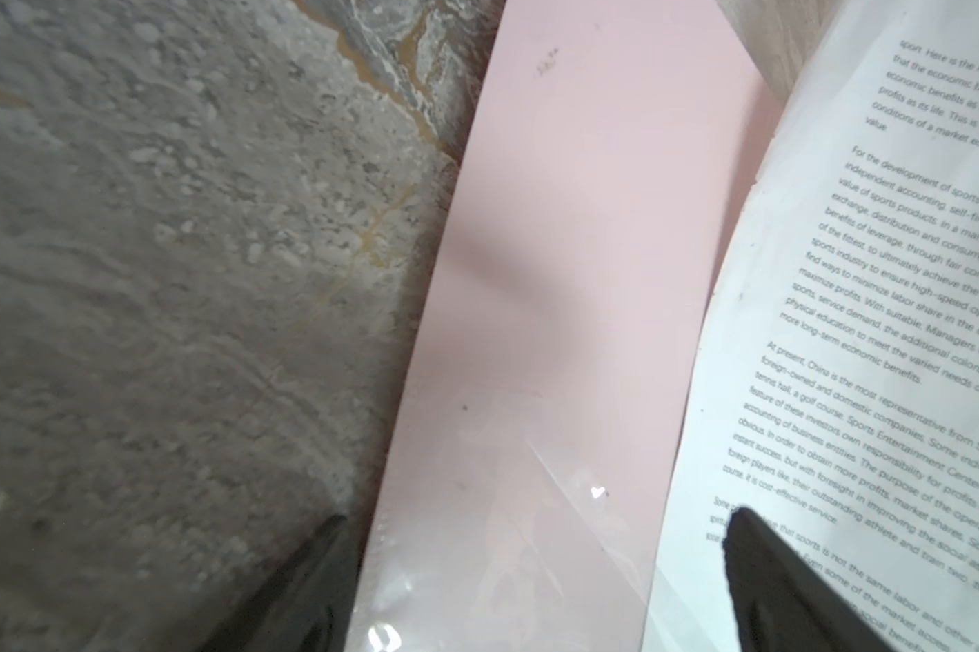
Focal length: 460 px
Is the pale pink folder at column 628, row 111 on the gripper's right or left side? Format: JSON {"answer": "right"}
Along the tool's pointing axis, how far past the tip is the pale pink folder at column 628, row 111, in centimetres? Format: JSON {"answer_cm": 10.0}
